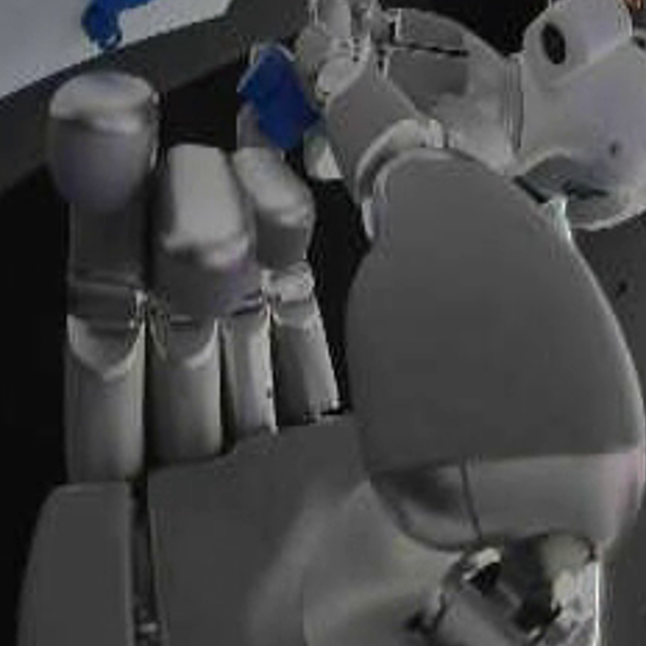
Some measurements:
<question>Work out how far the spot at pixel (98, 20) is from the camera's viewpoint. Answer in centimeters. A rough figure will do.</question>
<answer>The spot at pixel (98, 20) sits about 16 centimeters away.</answer>
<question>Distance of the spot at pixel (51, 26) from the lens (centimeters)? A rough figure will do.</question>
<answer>Roughly 15 centimeters.</answer>
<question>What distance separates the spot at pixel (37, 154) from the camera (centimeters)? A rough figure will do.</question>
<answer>25 centimeters from the camera.</answer>
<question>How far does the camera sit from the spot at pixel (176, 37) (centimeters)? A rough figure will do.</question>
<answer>Looks like 28 centimeters.</answer>
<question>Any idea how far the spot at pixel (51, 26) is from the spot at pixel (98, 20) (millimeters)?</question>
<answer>About 28 millimeters apart.</answer>
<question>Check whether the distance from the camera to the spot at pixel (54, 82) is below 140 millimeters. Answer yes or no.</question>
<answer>No.</answer>
